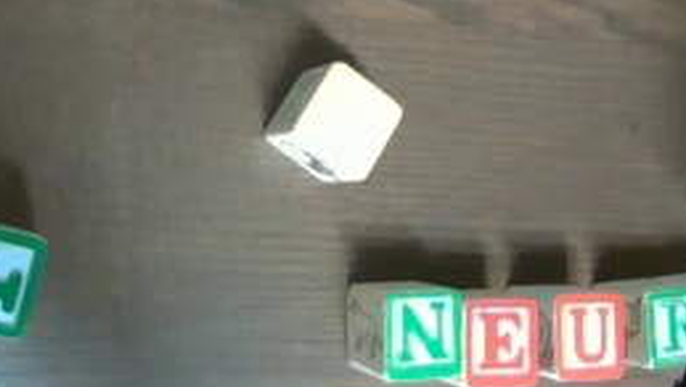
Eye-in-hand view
Q: How far does the camera sit from the point at (x=565, y=319)? [meters] Roughly is fine. Reply in plain English.
A: Somewhere near 0.32m.
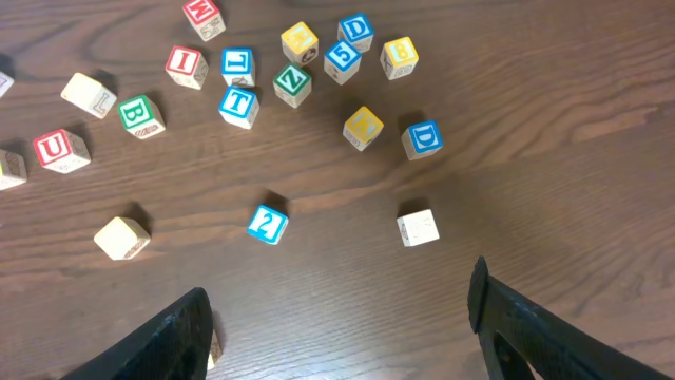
Q: How far does the camera sit from the point at (x=332, y=193)? [meters] Roughly is fine. Reply in plain English.
A: Somewhere near 0.37m.
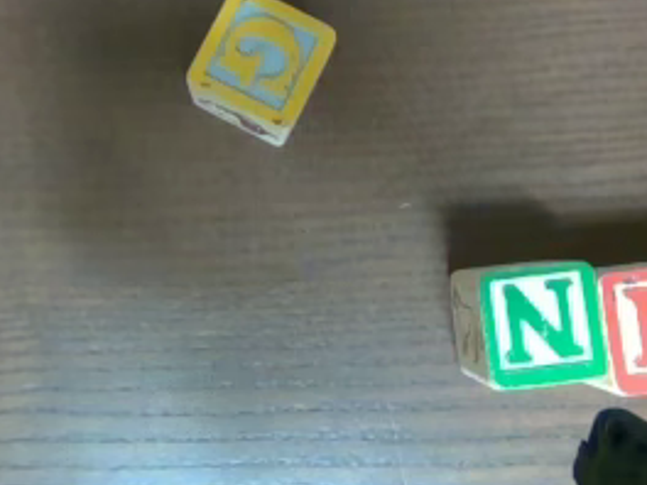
Q: How far does the camera sit from the point at (x=540, y=204)? [meters] Roughly is fine. Reply in plain English.
A: Somewhere near 0.24m.
